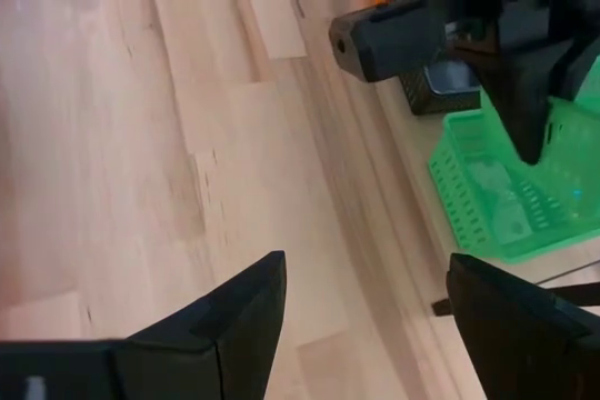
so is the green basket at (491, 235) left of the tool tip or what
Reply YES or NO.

NO

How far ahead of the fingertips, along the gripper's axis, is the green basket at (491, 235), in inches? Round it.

5

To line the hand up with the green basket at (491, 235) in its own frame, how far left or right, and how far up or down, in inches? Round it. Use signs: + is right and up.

[4, -2]

